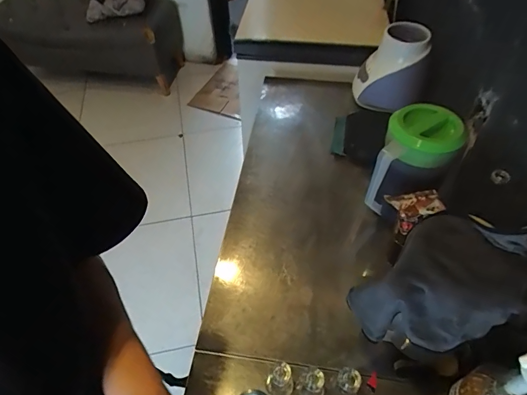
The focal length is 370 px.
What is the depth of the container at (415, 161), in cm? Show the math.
Edges: (441, 106), (378, 214)
Real size ≈ 24.0 cm
Size in pixels = √((441 − 378)² + (214 − 106)²) = 125 px
Distance = focal length × real size ÷ size in pixels = 370 × 24.0 ÷ 125 = 71.0 cm
